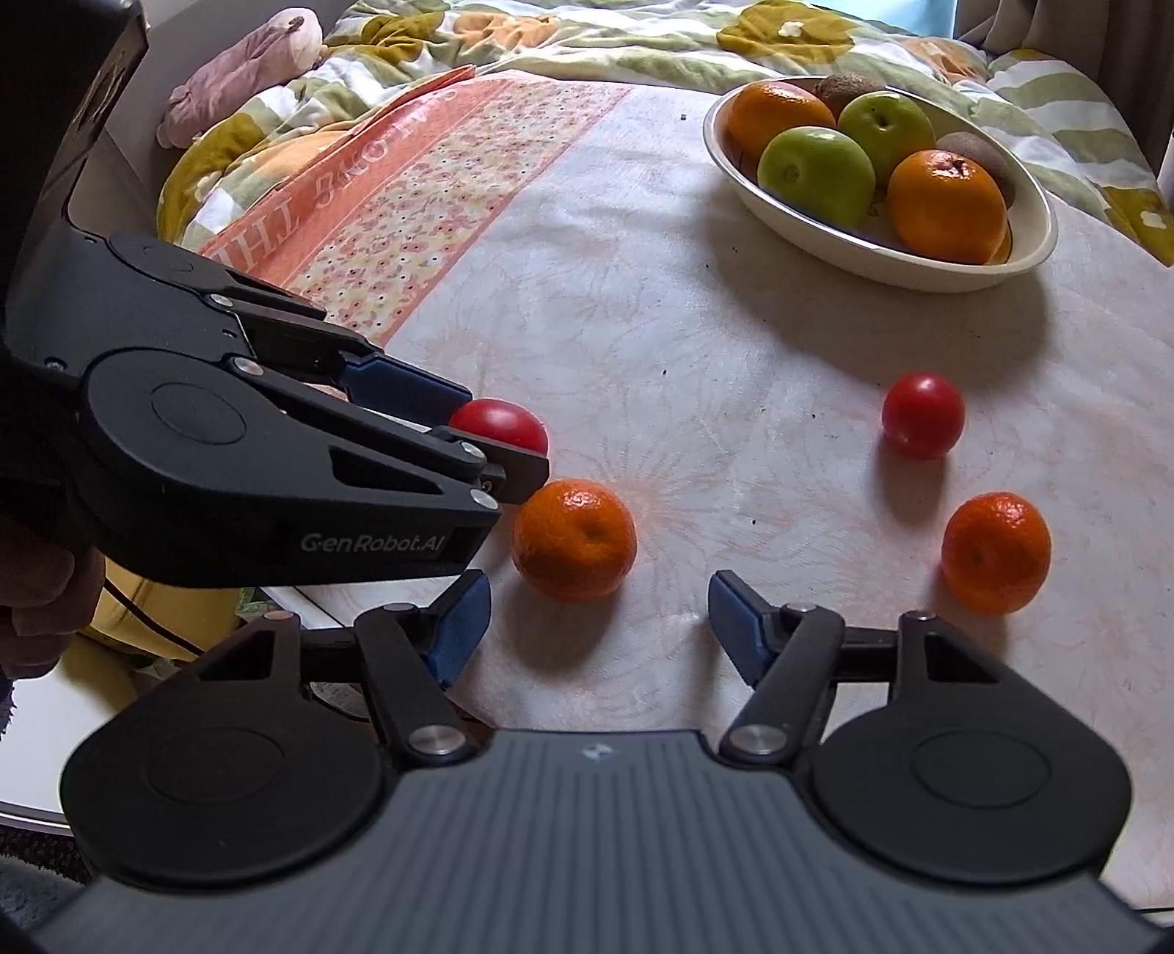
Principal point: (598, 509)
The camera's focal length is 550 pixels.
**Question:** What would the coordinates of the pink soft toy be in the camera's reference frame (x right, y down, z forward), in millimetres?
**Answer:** (-638, -819, 740)

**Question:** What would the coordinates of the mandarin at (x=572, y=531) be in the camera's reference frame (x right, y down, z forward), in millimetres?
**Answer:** (-6, 22, 154)

